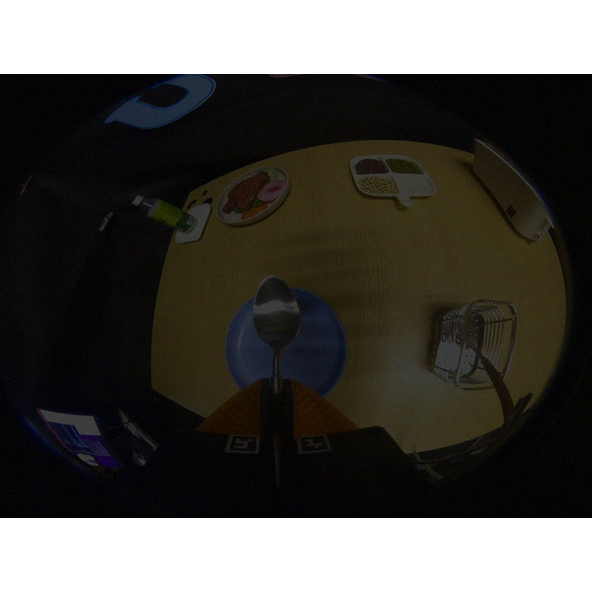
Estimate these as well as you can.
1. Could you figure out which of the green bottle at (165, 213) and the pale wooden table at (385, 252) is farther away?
the green bottle
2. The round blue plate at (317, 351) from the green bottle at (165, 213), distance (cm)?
approx. 52.9 cm
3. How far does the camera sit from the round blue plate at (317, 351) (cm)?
approx. 27.9 cm
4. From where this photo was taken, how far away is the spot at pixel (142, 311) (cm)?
approx. 75.0 cm
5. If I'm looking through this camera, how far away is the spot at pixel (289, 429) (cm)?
approx. 7.5 cm
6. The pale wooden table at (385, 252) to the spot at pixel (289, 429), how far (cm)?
approx. 29.1 cm
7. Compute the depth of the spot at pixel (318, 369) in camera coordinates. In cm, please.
approx. 27.0 cm
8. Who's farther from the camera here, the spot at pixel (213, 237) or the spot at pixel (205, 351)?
the spot at pixel (213, 237)
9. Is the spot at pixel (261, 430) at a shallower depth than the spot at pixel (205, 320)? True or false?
true
